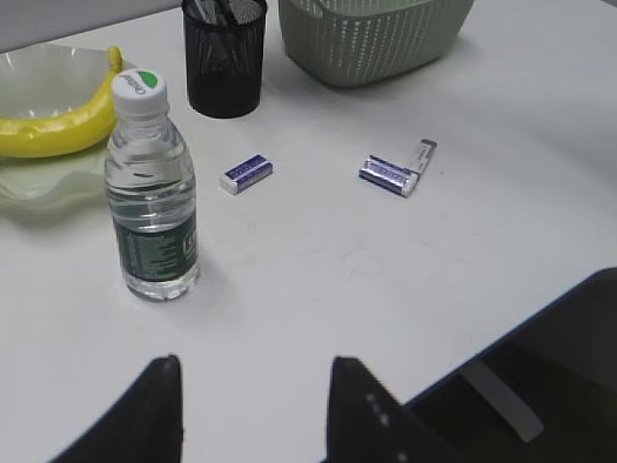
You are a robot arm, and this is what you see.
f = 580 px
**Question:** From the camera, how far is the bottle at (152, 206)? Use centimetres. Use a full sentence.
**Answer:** The bottle at (152, 206) is at a depth of 37 centimetres.

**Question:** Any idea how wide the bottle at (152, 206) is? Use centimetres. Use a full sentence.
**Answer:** Side to side, the width of the bottle at (152, 206) is about 6 centimetres.

